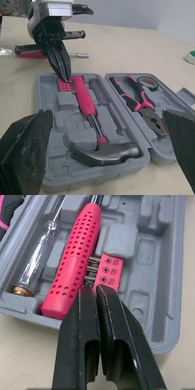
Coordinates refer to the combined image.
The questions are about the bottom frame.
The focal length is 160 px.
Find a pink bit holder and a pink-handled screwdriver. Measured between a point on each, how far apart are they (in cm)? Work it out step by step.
Pink bit holder: pixel (109, 272), depth: about 10.7 cm
Pink-handled screwdriver: pixel (75, 272), depth: about 10.7 cm
Difference across the image: about 2.2 cm
Depth difference = 10.7 - 10.7 = 0.0 cm
Distance = sqrt(difference across the image^2 + depth difference^2) = sqrt(2.2^2 + 0.0^2) = 2.2 cm
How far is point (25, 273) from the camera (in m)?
0.115
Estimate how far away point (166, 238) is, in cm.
12.1
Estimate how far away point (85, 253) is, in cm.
11.4
